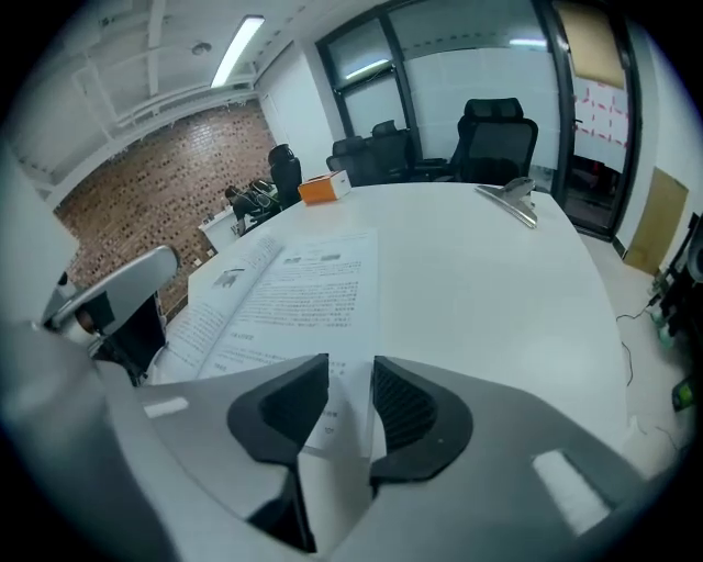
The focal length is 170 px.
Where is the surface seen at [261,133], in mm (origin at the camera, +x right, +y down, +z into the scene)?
(-1519, -2327, 2043)

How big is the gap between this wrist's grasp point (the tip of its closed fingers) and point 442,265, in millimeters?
130

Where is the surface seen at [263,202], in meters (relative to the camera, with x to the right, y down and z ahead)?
(-0.859, -0.673, 1.389)

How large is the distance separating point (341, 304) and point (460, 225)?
19.8 centimetres

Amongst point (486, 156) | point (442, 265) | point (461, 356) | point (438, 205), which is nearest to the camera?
point (461, 356)

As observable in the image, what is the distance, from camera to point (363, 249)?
221 millimetres

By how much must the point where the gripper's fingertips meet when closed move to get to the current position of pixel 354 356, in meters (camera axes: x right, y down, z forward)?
(0.008, 0.009, 0.008)

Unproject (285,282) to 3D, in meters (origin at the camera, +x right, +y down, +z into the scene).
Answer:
(-0.089, 0.012, 0.205)

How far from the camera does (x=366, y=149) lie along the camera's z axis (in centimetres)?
133.4

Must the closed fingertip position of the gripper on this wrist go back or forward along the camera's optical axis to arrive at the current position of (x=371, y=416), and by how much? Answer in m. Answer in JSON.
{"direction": "back", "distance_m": 0.023}

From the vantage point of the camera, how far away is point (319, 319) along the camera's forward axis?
0.149 metres

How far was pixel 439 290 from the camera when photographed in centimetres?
13.9

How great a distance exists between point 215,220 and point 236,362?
2407 millimetres

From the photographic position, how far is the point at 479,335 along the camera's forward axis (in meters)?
0.099

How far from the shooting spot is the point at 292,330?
0.144 metres

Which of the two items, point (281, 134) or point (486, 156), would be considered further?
point (281, 134)

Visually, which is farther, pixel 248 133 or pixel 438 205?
pixel 248 133

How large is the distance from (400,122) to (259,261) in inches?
87.33

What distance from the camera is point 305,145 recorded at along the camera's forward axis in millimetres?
2019

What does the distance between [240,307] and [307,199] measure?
1.488 feet

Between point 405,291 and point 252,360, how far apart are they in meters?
0.158

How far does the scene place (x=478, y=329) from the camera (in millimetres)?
102

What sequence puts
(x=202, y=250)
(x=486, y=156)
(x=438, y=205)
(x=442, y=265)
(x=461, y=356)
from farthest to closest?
(x=202, y=250) > (x=486, y=156) > (x=438, y=205) > (x=442, y=265) > (x=461, y=356)

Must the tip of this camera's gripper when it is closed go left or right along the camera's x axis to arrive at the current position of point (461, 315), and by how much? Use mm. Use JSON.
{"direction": "right", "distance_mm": 93}

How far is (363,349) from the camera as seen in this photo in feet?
0.385

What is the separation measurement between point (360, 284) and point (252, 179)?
3025mm

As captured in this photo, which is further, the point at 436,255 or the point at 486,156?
the point at 486,156
